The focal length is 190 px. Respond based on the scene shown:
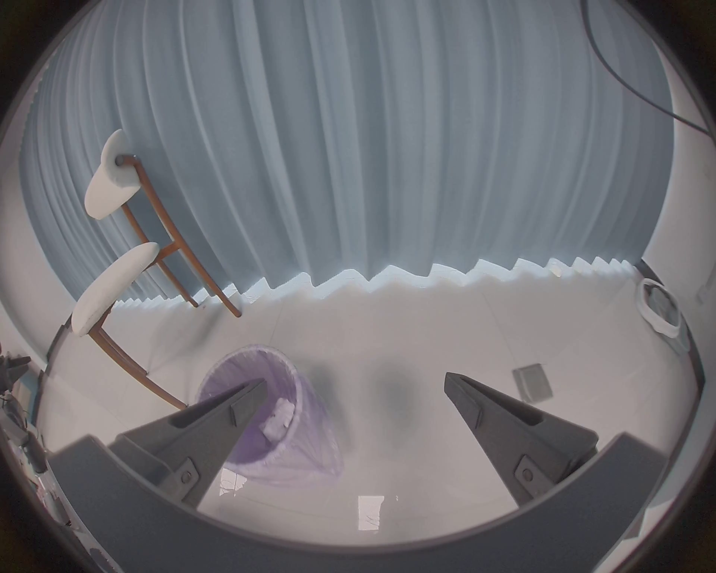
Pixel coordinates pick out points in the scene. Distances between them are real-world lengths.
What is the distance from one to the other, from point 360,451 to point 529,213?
92.2cm

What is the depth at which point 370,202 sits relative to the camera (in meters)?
0.566

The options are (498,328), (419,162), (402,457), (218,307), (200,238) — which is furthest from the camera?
(218,307)

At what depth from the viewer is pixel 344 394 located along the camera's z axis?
48.9cm

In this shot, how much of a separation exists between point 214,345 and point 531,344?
1169mm

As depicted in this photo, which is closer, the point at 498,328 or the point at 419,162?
the point at 419,162

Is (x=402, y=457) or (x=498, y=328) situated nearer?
(x=402, y=457)

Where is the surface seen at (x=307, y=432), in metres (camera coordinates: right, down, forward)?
(-0.081, 0.237, 0.260)

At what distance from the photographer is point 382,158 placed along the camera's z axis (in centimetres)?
50.1

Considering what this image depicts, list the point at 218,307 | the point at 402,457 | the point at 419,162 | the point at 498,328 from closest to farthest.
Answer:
the point at 402,457, the point at 419,162, the point at 498,328, the point at 218,307

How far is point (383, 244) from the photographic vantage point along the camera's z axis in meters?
0.713

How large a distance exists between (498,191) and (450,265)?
0.333 meters

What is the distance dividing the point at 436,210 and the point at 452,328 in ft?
1.253

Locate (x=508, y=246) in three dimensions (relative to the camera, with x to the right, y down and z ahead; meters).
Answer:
(0.614, -0.162, 0.656)

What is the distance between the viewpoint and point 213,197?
1.857 feet

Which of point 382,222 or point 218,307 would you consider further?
point 218,307

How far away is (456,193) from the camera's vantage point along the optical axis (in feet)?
1.750

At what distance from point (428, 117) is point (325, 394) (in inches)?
31.15

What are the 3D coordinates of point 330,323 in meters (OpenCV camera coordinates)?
(-0.095, 0.134, 0.675)

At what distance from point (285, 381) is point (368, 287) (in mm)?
506

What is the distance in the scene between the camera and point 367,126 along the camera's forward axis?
1.360 ft

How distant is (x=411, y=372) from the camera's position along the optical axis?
20.04 inches

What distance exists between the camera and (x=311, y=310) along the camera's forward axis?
0.730 metres
